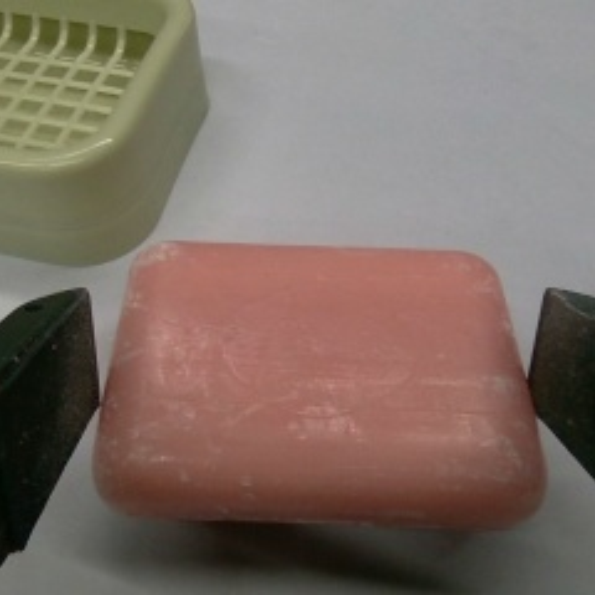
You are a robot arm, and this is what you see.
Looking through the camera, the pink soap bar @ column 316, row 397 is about 8.0 cm away.
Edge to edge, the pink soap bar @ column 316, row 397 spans 4.4 cm.
